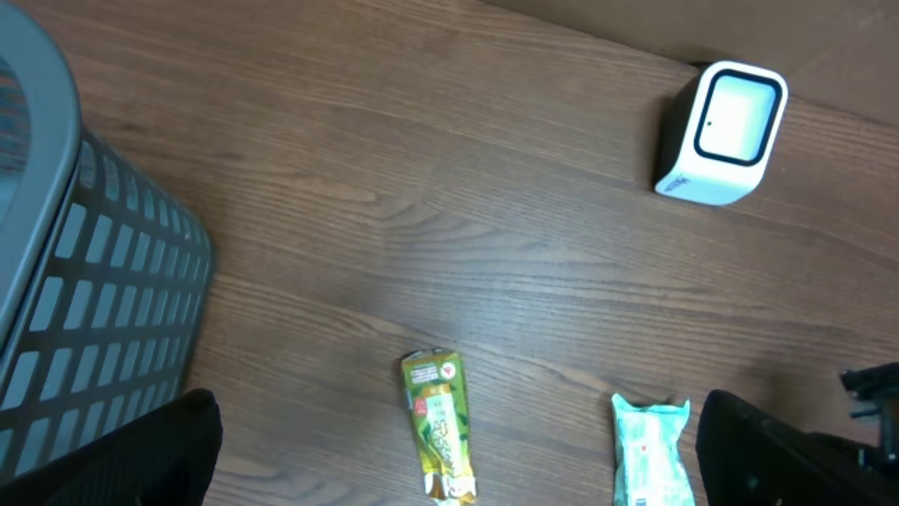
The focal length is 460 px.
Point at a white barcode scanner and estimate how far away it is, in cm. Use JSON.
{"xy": [725, 111], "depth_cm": 43.8}
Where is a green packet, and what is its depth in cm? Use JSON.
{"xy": [431, 366], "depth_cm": 41.7}
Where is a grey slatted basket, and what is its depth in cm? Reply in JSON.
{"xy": [107, 260], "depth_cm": 25.4}
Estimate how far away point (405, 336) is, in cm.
45.8
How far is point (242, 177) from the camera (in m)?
0.47
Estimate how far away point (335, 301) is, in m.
0.46
